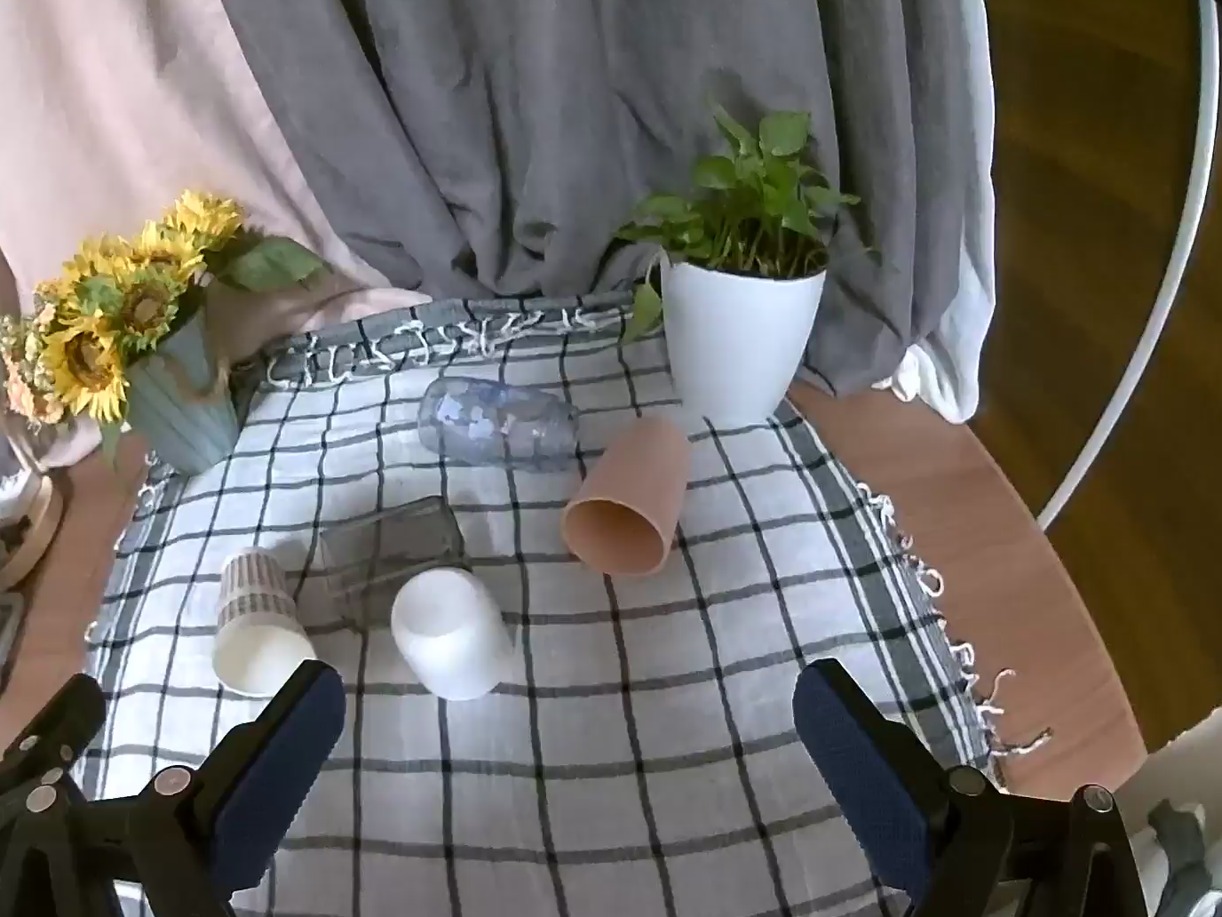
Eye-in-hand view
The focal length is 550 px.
The sunflower pot at [178, 386], as compared with the white plant pot at [735, 335], is found further to the left in the image.
In image terms, the vertical direction the pink cup at [646, 475] must move to reach the checked cloth at [622, 828] is down.
Since the checked cloth at [622, 828] won't move, the sunflower pot at [178, 386] must go to the right in the image to meet it.
Toward the pink cup at [646, 475], the sunflower pot at [178, 386] needs a camera-frame move of 17in to the right, 4in down and 2in back.
Horizontal move in the image needed to bring the white cup at [449, 632] to the sunflower pot at [178, 386]: left.
